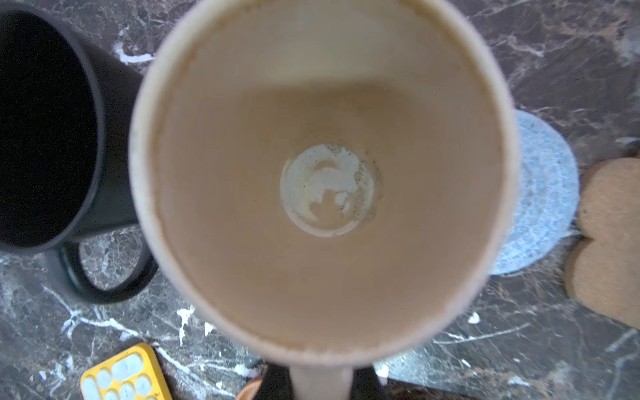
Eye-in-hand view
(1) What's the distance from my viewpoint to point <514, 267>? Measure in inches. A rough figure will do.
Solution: 6 in.
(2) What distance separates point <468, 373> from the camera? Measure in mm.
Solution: 168 mm.
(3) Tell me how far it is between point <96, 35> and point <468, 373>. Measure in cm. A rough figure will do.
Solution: 41 cm.
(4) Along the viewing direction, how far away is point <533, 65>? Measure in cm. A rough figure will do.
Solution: 15 cm.
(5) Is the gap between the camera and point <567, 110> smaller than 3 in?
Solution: No.
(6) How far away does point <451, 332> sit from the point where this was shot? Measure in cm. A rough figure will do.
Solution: 17 cm.
